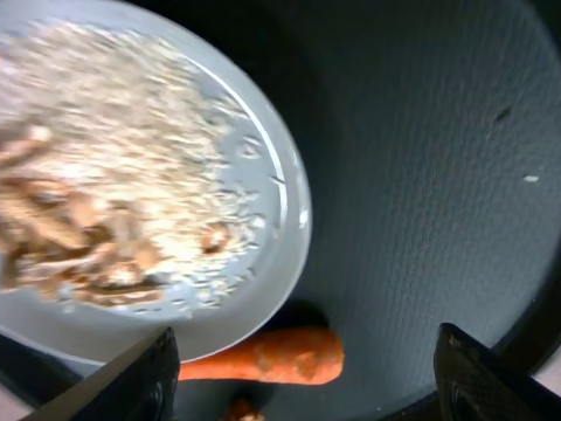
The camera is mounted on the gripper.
The gap between the jaw tips and the orange carrot seen at 279,358 is about 123mm.
The remaining forward travel before the fingers are even with the large round black tray seen at 437,176 is 112mm.
To point right at the large round black tray seen at 437,176, I need to shift 66mm to the right and 3mm up.
